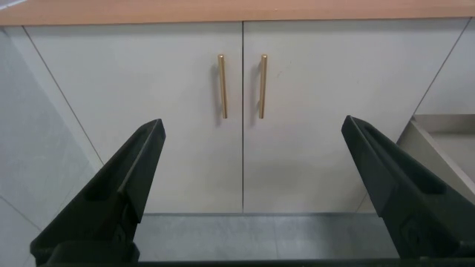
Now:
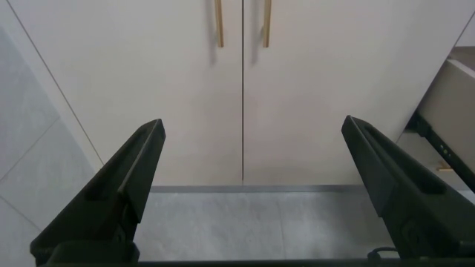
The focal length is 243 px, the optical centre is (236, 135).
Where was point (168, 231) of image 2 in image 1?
[177, 252]
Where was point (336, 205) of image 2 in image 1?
[325, 227]
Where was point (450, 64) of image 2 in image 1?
[412, 125]
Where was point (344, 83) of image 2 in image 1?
[326, 139]
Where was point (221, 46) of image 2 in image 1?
[225, 117]
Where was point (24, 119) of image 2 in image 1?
[62, 170]
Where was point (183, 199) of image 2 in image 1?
[190, 222]
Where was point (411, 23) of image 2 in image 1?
[379, 99]
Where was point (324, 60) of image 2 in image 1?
[309, 124]
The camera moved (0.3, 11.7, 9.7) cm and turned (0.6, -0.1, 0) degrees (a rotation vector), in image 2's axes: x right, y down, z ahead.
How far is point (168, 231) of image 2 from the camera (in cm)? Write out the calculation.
Same point in image 1: (177, 252)
Lens distortion: small
With the camera's turn undone = (177, 252) rotated by (-0.6, 0.1, 0) degrees = (177, 255)
Parallax in y = 255 − 231 = 24 px
Pixels from centre = 255 − 135 = 120 px
Depth = (focal length × move down − pixels from centre × move ahead) ÷ parallax = (243 × 11.7 − 120 × 9.7) ÷ 24 = (2843.1 − 1164) ÷ 24 = 1679.1 ÷ 24 = 70.0 cm
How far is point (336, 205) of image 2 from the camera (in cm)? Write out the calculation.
Same point in image 1: (325, 227)
Lens distortion: small
With the camera's turn undone = (325, 227) rotated by (-0.6, 0.1, 0) degrees = (326, 230)
Parallax in y = 230 − 205 = 25 px
Pixels from centre = 230 − 135 = 95 px
Depth = (focal length × move down − pixels from centre × move ahead) ÷ parallax = (243 × 11.7 − 95 × 9.7) ÷ 25 = (2843.1 − 921.5) ÷ 25 = 1921.6 ÷ 25 = 76.9 cm
